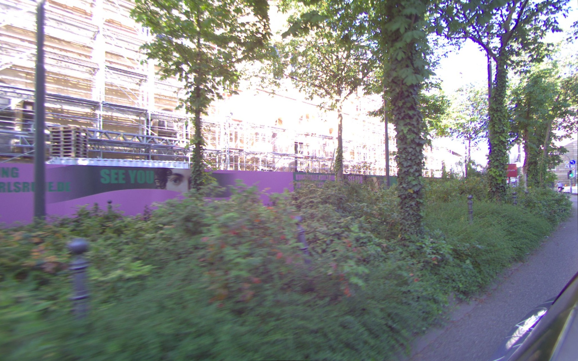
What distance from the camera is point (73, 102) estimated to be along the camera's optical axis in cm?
1631

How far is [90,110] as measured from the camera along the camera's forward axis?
17644 mm

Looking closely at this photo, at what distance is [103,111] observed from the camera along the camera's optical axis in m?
18.4

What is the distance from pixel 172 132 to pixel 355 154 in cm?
1790

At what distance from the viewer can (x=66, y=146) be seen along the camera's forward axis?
42.9 feet

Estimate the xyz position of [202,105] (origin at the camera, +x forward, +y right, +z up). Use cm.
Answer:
(812, -225, 186)

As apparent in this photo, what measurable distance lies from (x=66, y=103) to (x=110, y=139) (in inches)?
140

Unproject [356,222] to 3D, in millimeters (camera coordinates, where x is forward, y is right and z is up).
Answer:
(6766, 1625, -987)

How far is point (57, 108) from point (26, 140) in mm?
3661

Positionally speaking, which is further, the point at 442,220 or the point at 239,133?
the point at 239,133

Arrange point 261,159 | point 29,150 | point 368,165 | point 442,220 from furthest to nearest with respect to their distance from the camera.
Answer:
point 261,159, point 29,150, point 368,165, point 442,220

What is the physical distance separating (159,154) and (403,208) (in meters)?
16.9

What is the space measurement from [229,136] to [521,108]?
17.3m

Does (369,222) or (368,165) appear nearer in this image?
(369,222)

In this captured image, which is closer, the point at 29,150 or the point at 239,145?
the point at 29,150

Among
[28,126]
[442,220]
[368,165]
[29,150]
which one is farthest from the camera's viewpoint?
[28,126]

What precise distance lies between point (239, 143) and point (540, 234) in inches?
810

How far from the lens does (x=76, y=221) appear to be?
5967mm

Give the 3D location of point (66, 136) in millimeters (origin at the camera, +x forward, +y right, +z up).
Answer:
(13128, -9617, 1717)

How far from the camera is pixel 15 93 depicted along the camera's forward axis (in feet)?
48.3

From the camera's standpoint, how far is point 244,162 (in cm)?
2109

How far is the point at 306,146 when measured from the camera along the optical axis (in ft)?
104

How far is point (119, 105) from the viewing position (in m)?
17.1
